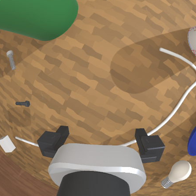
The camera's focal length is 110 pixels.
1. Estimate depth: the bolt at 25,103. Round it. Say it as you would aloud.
sixteen centimetres
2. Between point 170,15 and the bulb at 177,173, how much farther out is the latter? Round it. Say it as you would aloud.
four centimetres
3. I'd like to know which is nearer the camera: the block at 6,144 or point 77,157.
point 77,157
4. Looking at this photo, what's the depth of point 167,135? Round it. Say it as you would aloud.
fifteen centimetres
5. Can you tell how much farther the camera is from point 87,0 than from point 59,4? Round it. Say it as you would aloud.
four centimetres
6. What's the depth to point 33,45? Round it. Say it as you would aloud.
fourteen centimetres
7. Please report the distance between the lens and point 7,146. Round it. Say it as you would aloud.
nineteen centimetres
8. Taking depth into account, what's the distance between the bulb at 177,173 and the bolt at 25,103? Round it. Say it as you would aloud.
thirty-one centimetres
